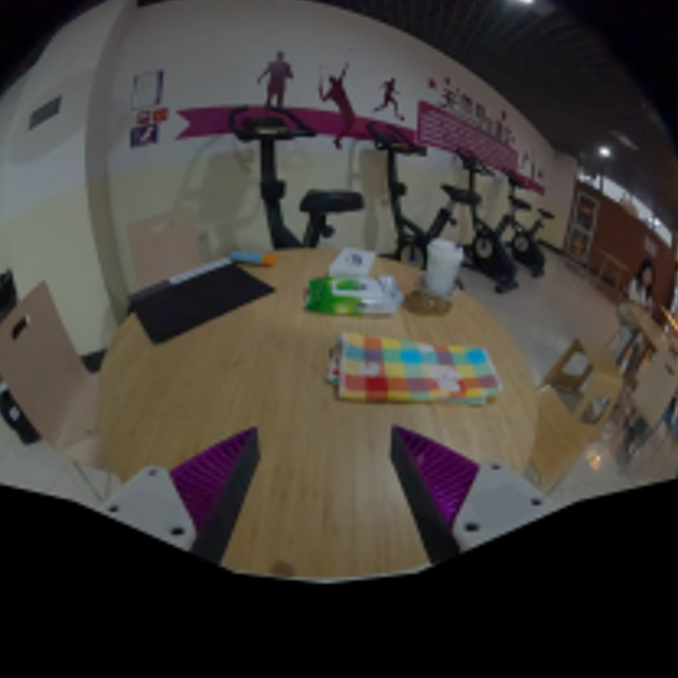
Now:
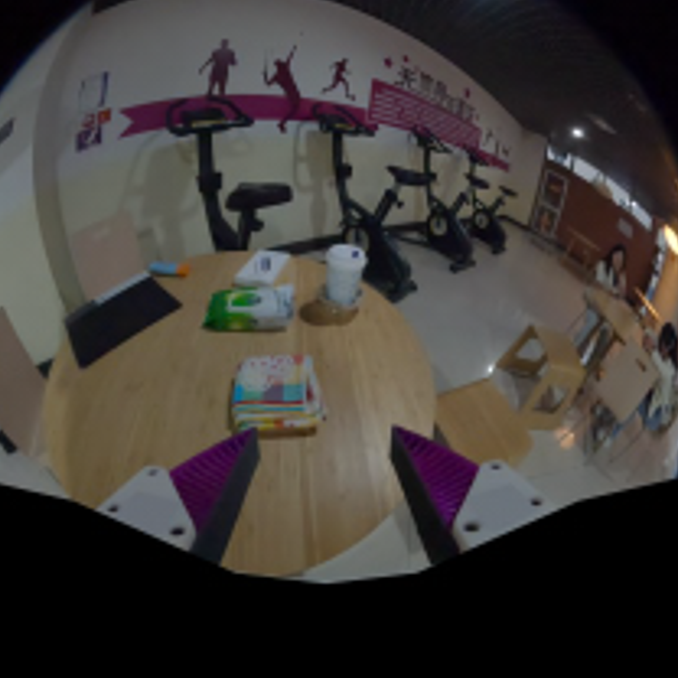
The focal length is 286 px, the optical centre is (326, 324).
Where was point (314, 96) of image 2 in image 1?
[366, 114]
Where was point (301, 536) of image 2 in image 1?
hidden
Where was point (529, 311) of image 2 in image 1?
[568, 332]
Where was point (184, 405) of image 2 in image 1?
[299, 382]
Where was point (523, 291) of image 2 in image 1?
[562, 313]
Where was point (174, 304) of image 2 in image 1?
[265, 289]
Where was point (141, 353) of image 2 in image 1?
[236, 331]
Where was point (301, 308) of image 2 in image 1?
[405, 297]
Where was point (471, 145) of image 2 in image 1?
[509, 167]
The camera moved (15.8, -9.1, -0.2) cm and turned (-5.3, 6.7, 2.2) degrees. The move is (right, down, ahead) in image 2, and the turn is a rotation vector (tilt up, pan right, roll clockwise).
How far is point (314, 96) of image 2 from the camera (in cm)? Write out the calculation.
Same point in image 1: (366, 114)
Lens distortion: too large to triangulate
Depth by eye ≈ 183.7 cm
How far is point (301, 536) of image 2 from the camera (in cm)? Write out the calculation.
Same point in image 1: hidden, so can't triangulate
Depth by eye ≈ 30.4 cm
